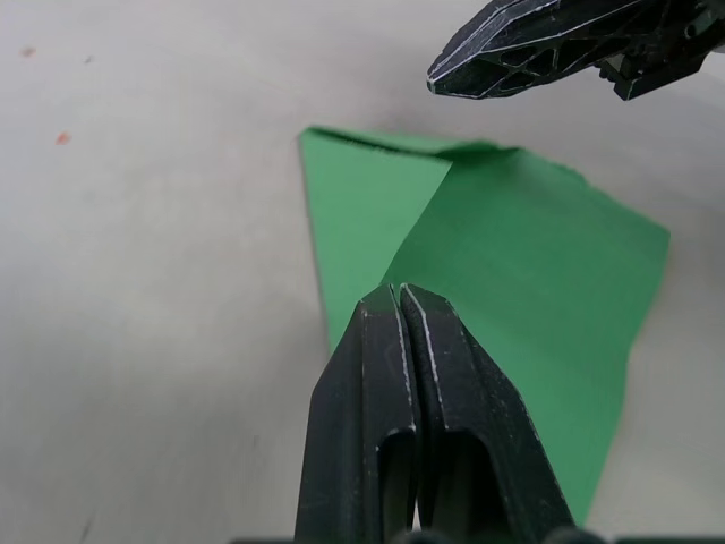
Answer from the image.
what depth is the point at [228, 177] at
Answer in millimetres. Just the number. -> 175
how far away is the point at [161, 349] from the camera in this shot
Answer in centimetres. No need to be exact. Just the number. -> 13
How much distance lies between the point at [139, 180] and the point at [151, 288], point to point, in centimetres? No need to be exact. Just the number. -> 5
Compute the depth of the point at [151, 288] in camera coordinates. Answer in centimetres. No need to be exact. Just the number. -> 14
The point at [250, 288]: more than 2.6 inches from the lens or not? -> yes
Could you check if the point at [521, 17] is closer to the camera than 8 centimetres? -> no
